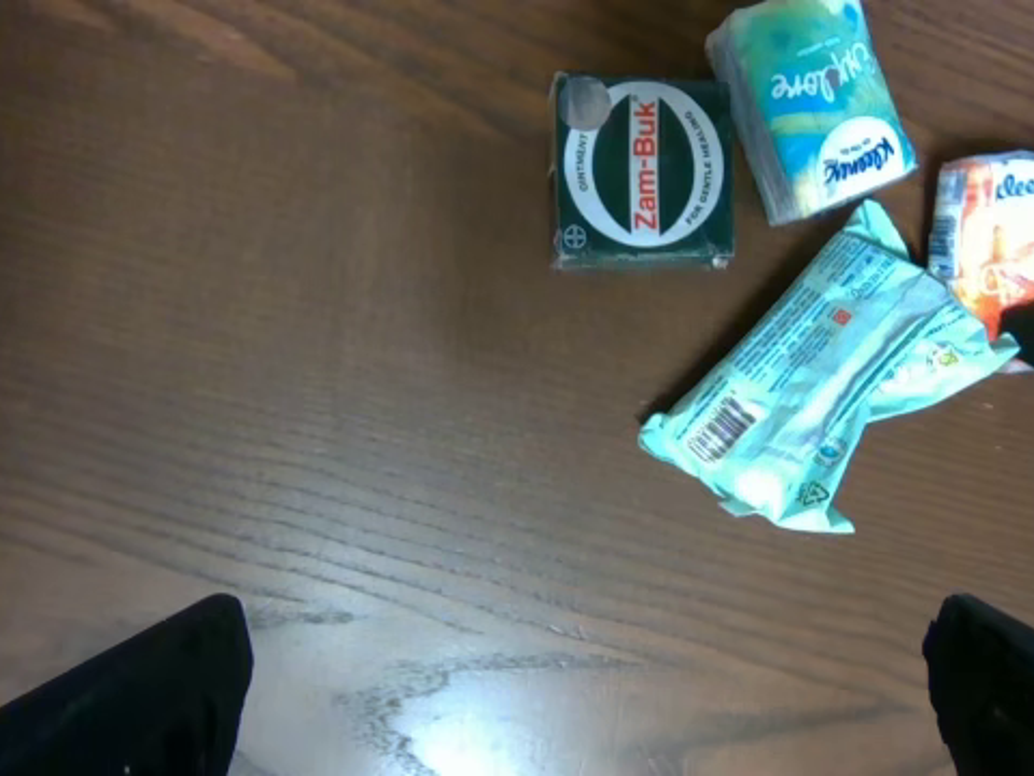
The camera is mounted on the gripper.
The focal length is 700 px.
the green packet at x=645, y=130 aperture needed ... 0.062 meters
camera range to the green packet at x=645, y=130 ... 0.238 meters
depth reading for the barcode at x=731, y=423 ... 0.244 meters
